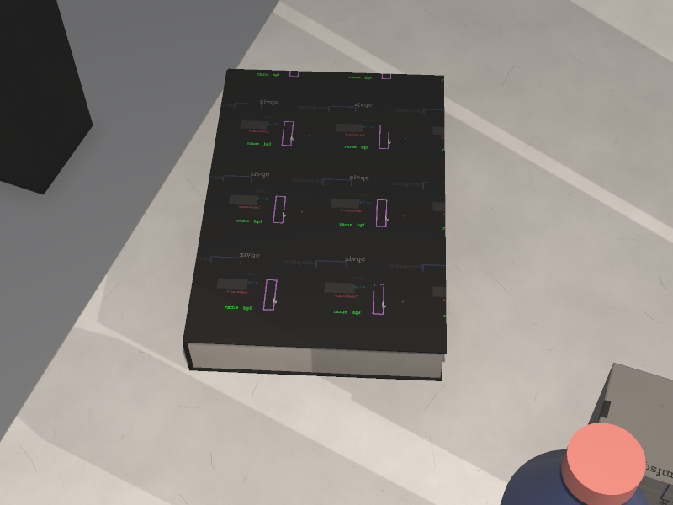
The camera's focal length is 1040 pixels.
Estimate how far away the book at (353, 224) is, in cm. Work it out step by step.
Actual size: about 16.0 cm
Opposite edges: (202, 220), (445, 228)
Size in the image = sqrt((445 - 202)^2 + (228 - 220)^2) = 243 px
Depth = focal length * actual size / size in the image = 1040 * 16.0 / 243 = 68.5 cm
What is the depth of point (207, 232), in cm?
68.0
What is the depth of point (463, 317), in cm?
68.1
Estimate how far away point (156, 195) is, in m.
0.74
